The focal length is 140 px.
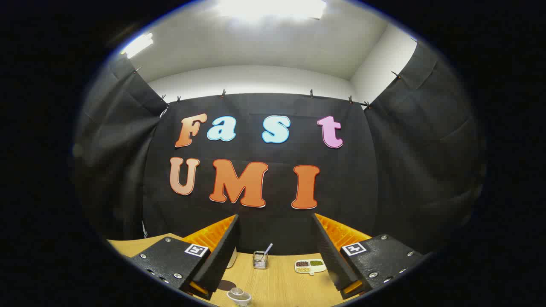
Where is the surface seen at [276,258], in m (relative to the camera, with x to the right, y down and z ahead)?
(-0.003, 0.647, 0.601)

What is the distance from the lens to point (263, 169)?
797mm

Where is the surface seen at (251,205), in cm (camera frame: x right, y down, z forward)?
(-13.8, 29.9, 73.2)

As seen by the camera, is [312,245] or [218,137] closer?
[312,245]

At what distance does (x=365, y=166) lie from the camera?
0.80 m

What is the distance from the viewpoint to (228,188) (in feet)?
2.51

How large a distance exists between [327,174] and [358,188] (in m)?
0.24

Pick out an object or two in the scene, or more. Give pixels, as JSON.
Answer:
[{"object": "desk", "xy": [281, 282]}, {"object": "clear-topped bottle", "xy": [239, 295]}]

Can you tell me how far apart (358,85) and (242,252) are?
8.355ft

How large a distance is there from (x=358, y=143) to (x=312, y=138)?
0.35 metres

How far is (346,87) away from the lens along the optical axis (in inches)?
63.94

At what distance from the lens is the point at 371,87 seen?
4.192 feet

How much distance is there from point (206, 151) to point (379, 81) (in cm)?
206.3

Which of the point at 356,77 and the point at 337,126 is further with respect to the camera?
the point at 356,77

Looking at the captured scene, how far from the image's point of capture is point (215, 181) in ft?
2.56

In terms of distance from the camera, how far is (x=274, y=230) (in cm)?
69.0

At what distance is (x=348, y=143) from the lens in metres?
0.86
